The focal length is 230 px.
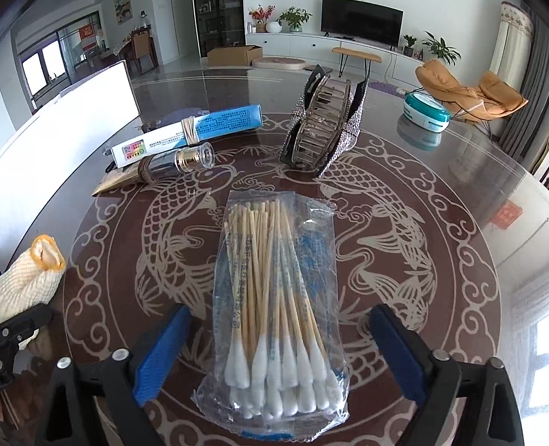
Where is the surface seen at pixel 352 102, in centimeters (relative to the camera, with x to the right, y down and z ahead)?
(5.8, -9.2, 15.0)

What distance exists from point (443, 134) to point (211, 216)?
0.33 metres

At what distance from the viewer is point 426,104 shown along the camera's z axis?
0.766 ft

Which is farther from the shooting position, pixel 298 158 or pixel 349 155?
pixel 349 155

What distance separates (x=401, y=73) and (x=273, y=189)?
2.64 metres

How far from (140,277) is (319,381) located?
12.2 cm

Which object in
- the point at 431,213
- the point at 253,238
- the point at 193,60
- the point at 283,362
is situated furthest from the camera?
the point at 193,60

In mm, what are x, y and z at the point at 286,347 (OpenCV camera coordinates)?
(5, 47, 78)

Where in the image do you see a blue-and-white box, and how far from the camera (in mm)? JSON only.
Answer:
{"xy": [225, 122], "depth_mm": 187}

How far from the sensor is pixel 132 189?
18.1cm

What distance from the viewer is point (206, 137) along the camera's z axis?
7.46 inches

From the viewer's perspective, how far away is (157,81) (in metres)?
0.44

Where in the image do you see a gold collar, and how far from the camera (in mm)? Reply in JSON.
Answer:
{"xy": [185, 161], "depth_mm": 163}

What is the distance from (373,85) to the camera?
5.838 ft

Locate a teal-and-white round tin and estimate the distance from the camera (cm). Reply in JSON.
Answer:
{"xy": [425, 110], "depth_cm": 23.5}

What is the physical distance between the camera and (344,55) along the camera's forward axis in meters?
1.90

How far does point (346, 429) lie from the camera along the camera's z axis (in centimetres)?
7.4

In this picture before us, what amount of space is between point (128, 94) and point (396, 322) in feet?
1.33

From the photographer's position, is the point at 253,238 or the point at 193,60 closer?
the point at 253,238

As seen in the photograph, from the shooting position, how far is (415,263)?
5.13 inches
